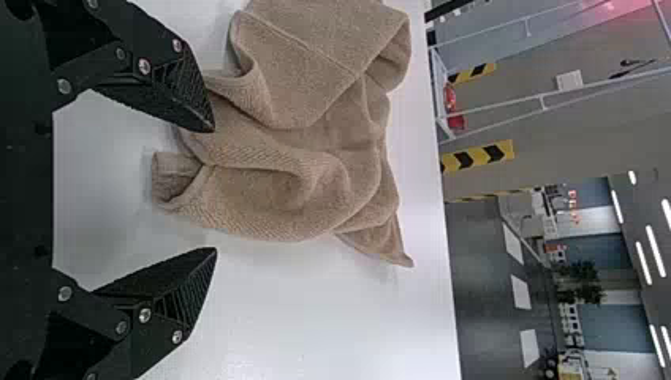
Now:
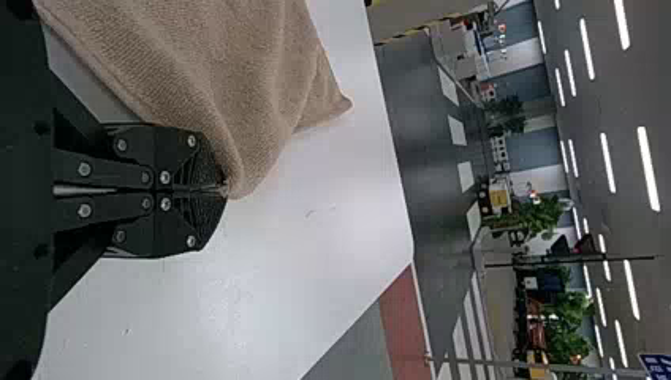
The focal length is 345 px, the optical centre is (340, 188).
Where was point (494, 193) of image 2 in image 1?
[565, 376]
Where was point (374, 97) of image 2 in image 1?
[446, 330]
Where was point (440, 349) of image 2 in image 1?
out of view
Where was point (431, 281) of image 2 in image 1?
out of view
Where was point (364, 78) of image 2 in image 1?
[439, 311]
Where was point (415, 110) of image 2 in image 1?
[476, 266]
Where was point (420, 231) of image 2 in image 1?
out of view
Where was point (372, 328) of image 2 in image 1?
out of view
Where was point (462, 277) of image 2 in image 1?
out of view
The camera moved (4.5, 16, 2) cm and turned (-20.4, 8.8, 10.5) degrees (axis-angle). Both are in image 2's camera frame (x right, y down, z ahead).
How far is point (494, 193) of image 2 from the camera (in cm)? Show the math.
In image 1: (565, 376)
Lens distortion: small
Corrected for the turn = (565, 376) rotated by (20.4, -8.8, -10.5) degrees = (494, 199)
Shift in y = 199 - 193 = 6 px, too small to triangulate
Depth ≈ 811.6 cm
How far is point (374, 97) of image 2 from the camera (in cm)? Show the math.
In image 1: (446, 330)
Lens distortion: small
Corrected for the turn = (446, 330) rotated by (20.4, -8.8, -10.5) degrees = (396, 183)
Shift in y = 183 - 97 = 86 px
Pixels from centre = 183 - 188 = -5 px
Depth = (focal length * move down - pixels from centre * move ahead) / shift = (345 * 16 - (-5) * 2) / 86 = (5520 - (-10)) / 86 = 5530 / 86 = 64.3 cm
